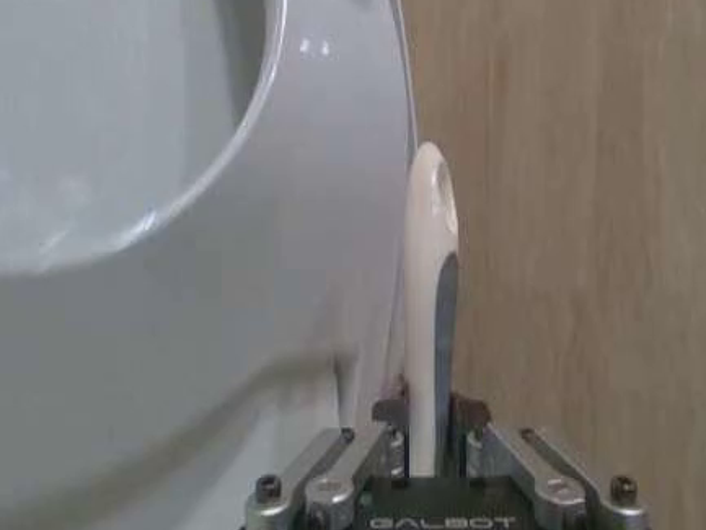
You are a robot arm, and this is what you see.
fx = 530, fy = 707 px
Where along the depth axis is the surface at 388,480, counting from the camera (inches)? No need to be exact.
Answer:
That's 6 inches.
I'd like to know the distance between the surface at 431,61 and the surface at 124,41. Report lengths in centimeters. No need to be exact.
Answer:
Estimated: 43 centimeters.
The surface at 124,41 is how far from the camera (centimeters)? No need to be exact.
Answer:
The depth is 27 centimeters.
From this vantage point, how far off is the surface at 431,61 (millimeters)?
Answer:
It's roughly 631 millimeters from the lens.
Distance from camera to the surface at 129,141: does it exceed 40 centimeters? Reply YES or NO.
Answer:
NO
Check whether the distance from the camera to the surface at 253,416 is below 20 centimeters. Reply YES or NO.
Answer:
NO
